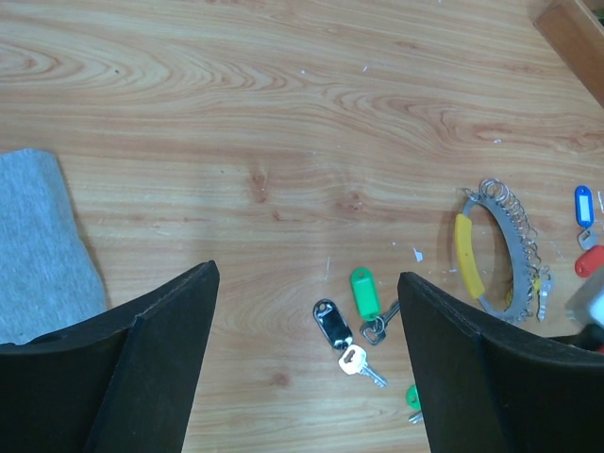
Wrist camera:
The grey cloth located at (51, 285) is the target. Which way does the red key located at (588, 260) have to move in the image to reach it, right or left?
Left

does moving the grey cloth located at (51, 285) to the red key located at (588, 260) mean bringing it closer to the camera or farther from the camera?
Farther

